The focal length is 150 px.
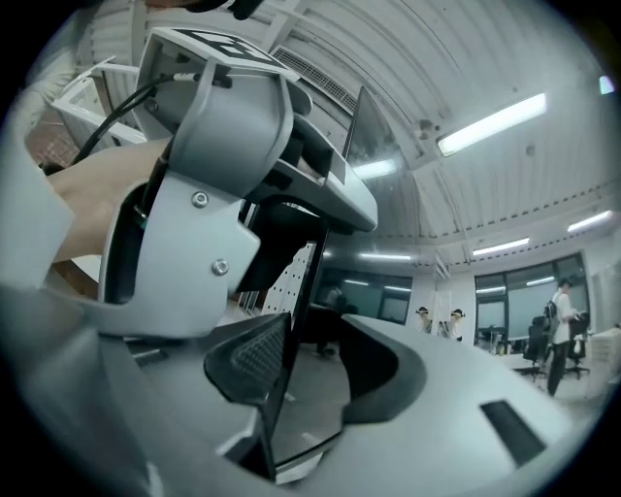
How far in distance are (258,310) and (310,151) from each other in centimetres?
97.2

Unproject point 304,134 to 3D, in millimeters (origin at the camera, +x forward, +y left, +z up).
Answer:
(84, 6, 74)

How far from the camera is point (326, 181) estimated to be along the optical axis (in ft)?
0.291

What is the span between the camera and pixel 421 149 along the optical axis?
1251 millimetres

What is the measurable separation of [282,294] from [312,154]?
43.7cm

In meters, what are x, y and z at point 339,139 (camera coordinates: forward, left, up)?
(1.195, -0.248, 1.005)

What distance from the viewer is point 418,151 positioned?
129.6 cm

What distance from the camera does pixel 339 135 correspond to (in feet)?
3.799

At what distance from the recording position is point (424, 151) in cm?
126.6

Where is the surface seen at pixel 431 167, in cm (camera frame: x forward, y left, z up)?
(121.1, -127.8, 84.4)

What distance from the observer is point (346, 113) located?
3.315 ft

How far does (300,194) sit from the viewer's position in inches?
3.68

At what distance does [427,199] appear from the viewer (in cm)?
182.6

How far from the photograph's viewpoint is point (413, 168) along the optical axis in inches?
53.28

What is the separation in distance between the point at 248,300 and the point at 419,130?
1.816 m
